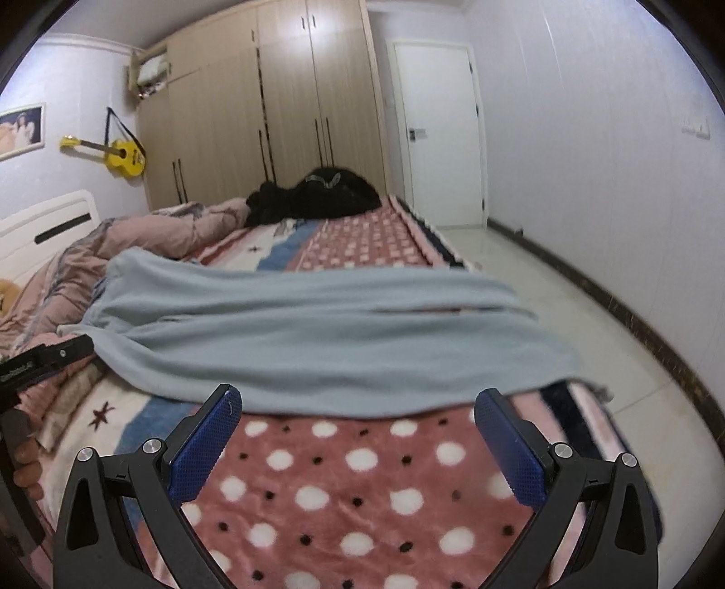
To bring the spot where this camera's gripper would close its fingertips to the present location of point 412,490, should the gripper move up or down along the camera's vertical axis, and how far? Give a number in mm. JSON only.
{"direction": "down", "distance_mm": 77}

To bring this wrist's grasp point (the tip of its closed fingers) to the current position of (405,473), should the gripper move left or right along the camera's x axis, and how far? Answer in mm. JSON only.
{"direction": "right", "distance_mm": 31}

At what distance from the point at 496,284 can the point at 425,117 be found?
8.445 feet

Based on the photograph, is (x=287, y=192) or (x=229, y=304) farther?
(x=287, y=192)

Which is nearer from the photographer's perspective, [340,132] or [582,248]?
[582,248]

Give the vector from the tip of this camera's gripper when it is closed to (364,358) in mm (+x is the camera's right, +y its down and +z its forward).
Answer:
(7, 11, 139)

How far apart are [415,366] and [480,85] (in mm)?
3005

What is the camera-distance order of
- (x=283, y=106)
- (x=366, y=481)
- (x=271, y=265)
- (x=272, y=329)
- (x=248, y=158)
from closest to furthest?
(x=366, y=481) < (x=272, y=329) < (x=271, y=265) < (x=283, y=106) < (x=248, y=158)

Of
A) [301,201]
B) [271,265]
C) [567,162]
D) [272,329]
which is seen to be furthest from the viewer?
[567,162]

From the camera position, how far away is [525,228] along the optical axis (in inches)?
76.00

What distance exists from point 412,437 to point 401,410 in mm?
26

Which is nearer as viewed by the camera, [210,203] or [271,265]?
[271,265]

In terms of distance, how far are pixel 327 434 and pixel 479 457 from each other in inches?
4.40

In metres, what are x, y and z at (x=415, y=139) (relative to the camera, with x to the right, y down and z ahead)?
(0.563, -1.617, 2.272)

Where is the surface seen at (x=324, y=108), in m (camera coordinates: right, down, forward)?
(-0.236, -1.479, 1.662)

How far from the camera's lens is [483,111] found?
2.033 meters

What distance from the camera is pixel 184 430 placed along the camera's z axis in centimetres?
7.2

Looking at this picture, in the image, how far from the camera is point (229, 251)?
80.4 cm

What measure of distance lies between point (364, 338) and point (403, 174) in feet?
8.431

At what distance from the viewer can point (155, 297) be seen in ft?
1.390

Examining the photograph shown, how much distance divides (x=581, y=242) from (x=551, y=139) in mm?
723

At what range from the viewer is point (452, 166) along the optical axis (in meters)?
2.400

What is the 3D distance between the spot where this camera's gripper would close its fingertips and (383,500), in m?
0.085

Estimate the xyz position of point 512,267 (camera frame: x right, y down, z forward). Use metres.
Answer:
(1.083, -0.285, 1.704)

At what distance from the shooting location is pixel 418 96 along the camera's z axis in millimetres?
2045

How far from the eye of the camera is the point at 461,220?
2.667m

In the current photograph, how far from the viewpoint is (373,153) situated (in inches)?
73.07
